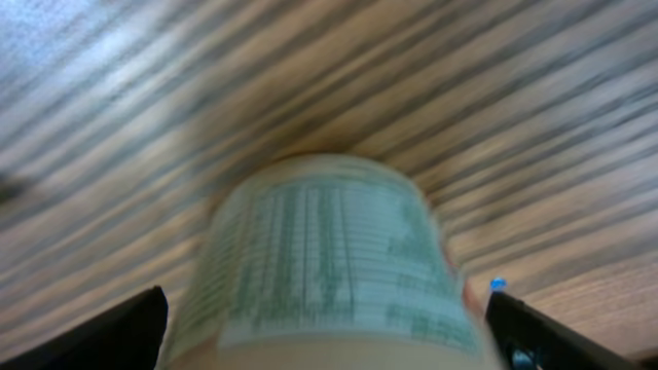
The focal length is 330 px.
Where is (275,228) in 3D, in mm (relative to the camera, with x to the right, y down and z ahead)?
(-10, 9, 67)

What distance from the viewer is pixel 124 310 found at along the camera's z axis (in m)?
0.077

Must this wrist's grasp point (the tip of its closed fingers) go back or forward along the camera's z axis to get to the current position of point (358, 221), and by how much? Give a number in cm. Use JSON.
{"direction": "back", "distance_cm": 2.9}

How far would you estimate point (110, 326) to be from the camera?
0.232ft

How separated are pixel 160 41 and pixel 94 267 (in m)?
0.083

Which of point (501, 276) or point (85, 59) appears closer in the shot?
point (85, 59)

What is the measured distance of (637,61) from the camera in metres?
0.075

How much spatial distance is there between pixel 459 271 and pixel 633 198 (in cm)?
5.5

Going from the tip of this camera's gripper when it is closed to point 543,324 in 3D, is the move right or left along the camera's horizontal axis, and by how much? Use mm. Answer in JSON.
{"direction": "right", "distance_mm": 47}

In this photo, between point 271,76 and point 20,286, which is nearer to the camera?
point 271,76

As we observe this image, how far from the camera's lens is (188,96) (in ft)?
0.254

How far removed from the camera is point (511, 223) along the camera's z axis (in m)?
0.103

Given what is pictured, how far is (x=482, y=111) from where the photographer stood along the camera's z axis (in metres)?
0.081

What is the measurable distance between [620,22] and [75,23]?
0.114 m

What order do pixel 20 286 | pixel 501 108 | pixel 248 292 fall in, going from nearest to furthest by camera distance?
1. pixel 248 292
2. pixel 501 108
3. pixel 20 286

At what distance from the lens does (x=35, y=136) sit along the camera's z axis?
8.2 cm

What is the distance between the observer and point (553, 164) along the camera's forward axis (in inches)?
3.57

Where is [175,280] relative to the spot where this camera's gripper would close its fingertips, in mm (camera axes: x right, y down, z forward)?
(-52, -2, 20)

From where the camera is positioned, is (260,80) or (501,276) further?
(501,276)

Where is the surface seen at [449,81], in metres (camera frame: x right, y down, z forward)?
(0.029, -0.024, 0.077)

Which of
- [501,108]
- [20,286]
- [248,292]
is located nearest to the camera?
[248,292]

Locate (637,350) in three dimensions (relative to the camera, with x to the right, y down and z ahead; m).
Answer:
(0.141, 0.075, 0.150)

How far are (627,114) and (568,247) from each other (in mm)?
47

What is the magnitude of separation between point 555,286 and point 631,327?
0.052 meters

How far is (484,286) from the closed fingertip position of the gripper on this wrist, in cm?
6.4

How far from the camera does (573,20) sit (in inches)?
2.74

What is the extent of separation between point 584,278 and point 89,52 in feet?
0.539
